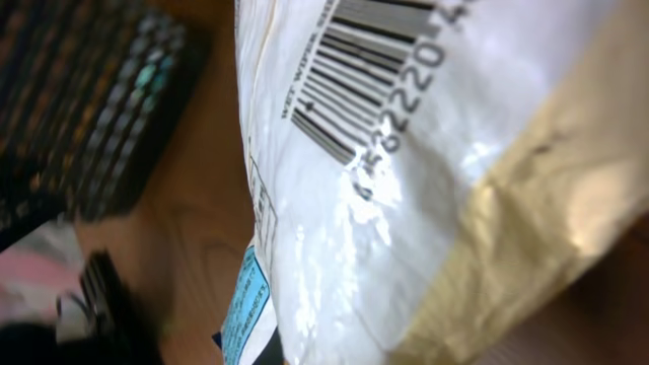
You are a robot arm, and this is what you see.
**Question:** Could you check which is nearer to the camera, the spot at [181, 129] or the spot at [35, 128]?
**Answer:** spot at [35, 128]

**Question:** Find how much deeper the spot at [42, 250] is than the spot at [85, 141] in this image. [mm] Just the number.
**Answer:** 425

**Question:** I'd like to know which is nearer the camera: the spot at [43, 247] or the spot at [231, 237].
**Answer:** spot at [231, 237]

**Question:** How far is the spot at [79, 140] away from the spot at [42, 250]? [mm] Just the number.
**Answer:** 648

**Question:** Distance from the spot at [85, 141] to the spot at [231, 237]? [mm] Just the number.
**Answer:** 254

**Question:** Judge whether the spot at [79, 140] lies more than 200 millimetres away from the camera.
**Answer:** yes

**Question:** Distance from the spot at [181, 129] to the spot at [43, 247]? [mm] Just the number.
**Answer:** 680

